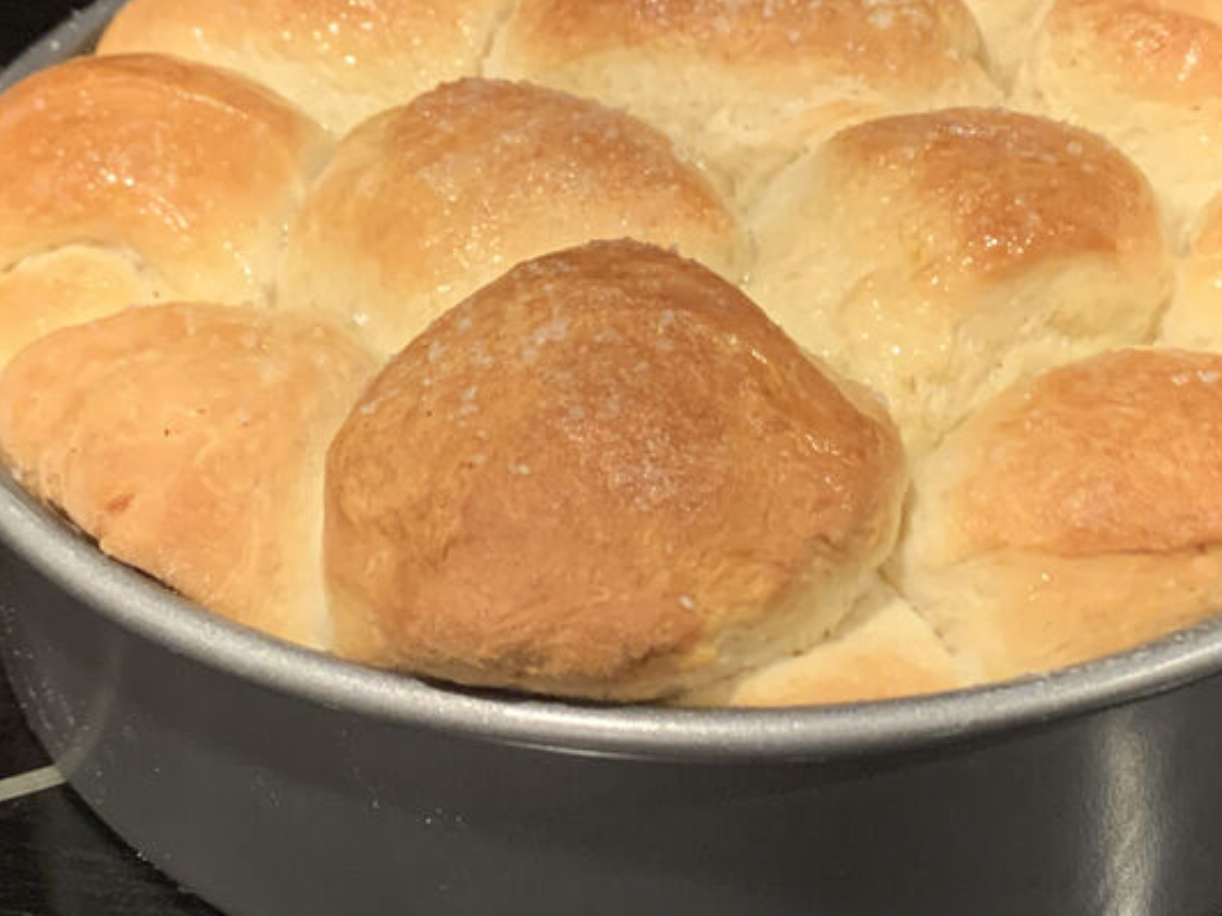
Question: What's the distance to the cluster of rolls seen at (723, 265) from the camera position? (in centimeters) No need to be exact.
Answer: 42 cm

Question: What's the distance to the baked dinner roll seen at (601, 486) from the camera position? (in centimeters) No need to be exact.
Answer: 36 cm

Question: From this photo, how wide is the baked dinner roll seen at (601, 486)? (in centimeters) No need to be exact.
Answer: 7 cm

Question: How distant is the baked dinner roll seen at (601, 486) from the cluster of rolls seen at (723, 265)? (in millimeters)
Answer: 64 mm

